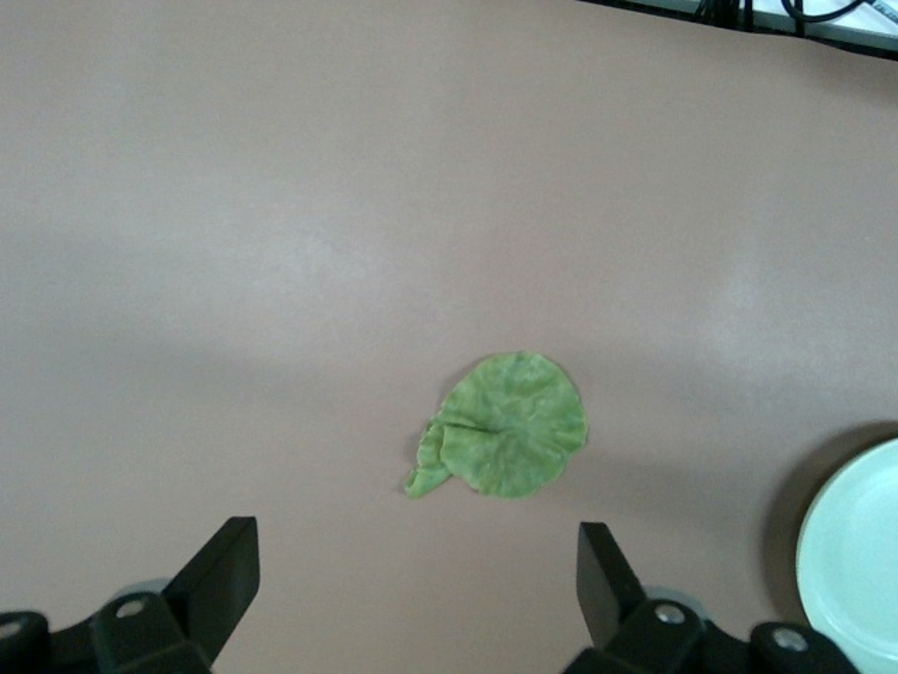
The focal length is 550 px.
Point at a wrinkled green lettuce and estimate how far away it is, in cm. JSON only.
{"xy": [507, 431], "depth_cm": 41.4}
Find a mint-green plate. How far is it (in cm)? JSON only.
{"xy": [846, 562], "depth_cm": 40.5}
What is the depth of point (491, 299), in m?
0.419
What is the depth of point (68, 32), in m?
0.427
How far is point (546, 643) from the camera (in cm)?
43.1
